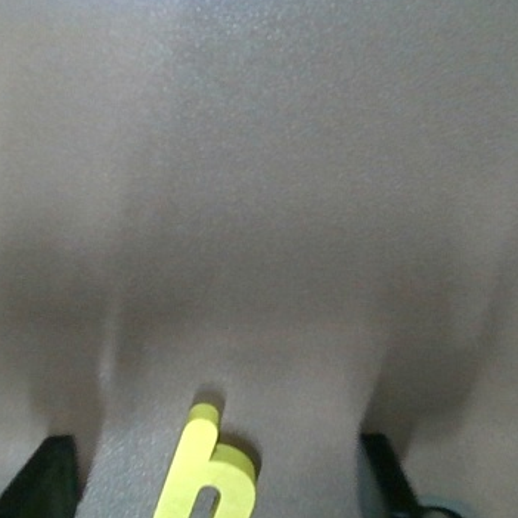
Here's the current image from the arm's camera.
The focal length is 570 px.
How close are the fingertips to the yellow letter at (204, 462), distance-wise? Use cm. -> 2.3
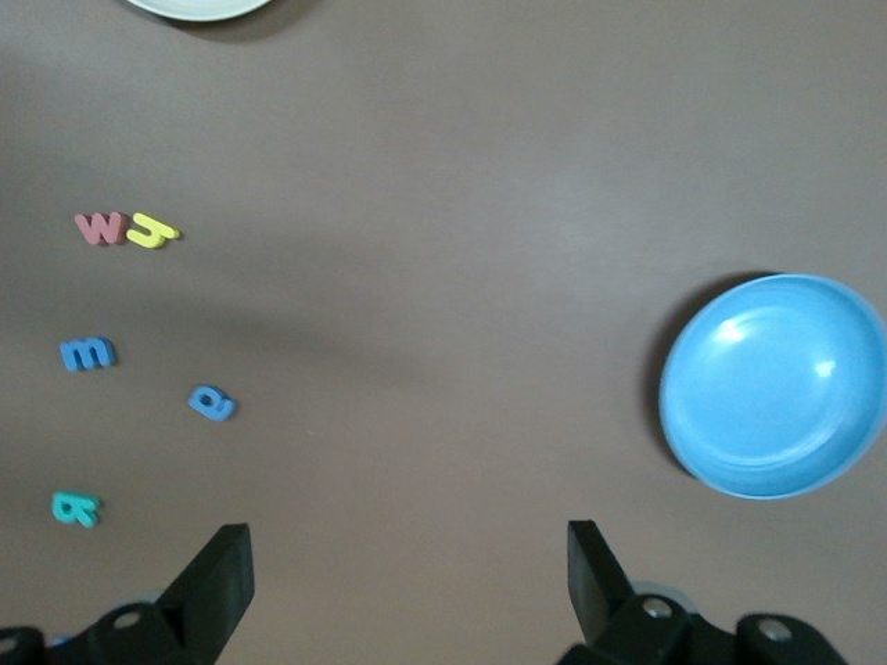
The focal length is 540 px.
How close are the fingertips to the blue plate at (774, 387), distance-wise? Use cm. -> 42.7
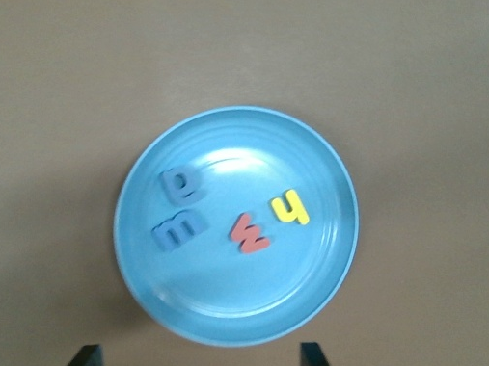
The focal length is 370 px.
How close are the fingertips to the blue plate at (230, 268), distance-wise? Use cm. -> 15.9
